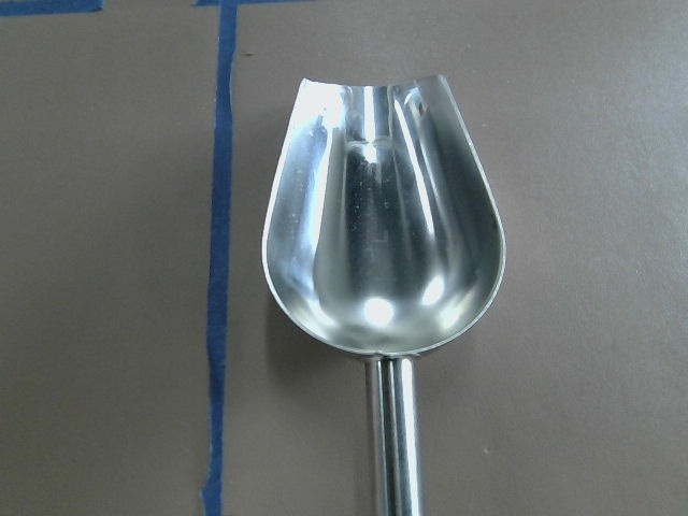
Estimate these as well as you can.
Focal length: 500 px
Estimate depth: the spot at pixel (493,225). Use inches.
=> 8.1in
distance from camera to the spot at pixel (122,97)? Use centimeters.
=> 26.7cm
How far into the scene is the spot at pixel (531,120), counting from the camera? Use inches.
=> 10.2in
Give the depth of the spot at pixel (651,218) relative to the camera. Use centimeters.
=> 24.6cm
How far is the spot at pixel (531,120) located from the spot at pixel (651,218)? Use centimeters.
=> 7.7cm
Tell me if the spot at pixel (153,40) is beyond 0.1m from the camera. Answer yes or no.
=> yes
